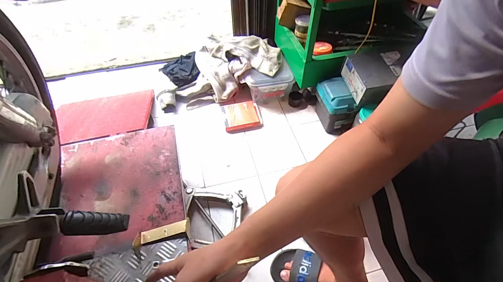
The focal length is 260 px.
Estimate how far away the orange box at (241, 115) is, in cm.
113.2
